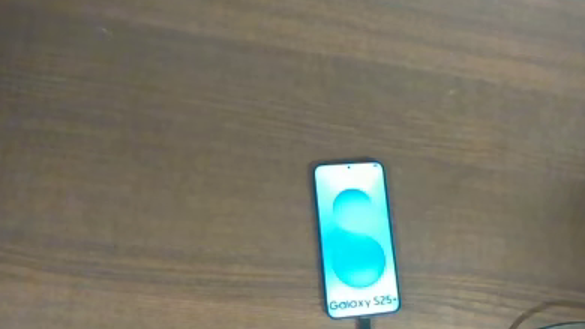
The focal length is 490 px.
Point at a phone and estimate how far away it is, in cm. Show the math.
Position in the image: (359, 263)
Edges: (347, 162), (364, 316)
Size in the image = sqrt((364 - 347)^2 + (316 - 162)^2) = 155 px
Physical size ≈ 16.0 cm
Distance = focal length * physical size / size in the image = 490 * 16.0 / 155 = 50.6 cm
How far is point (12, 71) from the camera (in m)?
0.477
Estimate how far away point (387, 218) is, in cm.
51.2
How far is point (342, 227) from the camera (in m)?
0.500
